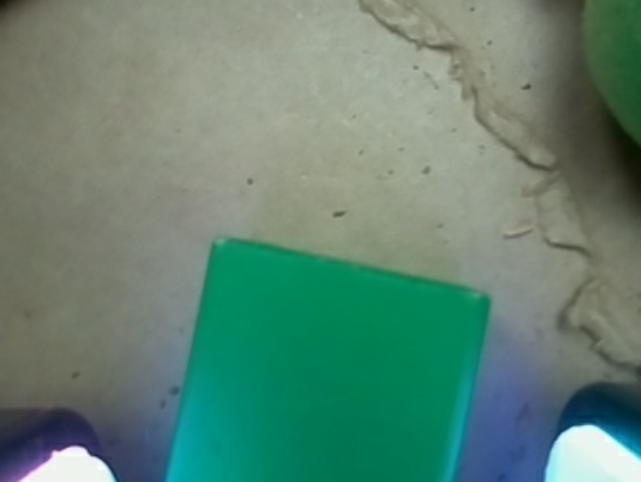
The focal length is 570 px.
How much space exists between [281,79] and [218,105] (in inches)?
0.40

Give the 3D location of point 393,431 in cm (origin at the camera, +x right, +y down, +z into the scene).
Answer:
(0.9, 2.3, 6.9)

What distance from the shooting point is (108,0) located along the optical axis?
8.6cm

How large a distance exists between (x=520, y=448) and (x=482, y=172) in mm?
39

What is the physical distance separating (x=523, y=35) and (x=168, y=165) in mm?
54

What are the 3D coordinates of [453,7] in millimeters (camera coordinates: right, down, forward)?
(19, -33, 79)

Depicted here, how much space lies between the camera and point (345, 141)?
81 mm

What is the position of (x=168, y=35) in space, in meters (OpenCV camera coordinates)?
(-0.023, -0.031, 0.084)

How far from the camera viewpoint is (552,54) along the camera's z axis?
0.255 feet

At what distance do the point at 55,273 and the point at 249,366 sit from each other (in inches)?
1.46

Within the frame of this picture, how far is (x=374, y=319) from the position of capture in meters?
0.070

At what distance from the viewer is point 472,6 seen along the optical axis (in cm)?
7.9

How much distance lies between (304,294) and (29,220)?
1.88 inches

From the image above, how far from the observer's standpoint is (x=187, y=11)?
0.276 ft

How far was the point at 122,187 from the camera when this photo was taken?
0.085 m

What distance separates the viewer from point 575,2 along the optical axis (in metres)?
0.078

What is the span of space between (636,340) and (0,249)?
9.6 cm

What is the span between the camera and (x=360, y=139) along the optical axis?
0.263ft
